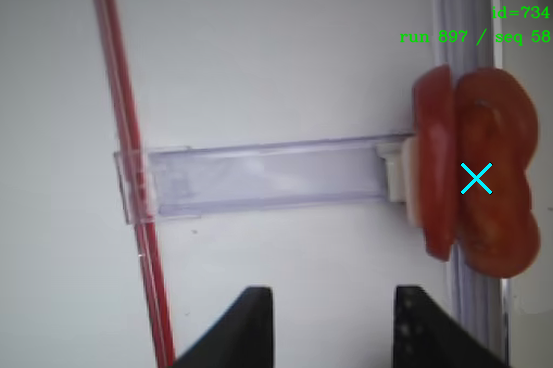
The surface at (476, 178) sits 13.2 centimetres from the gripper's fingertips.
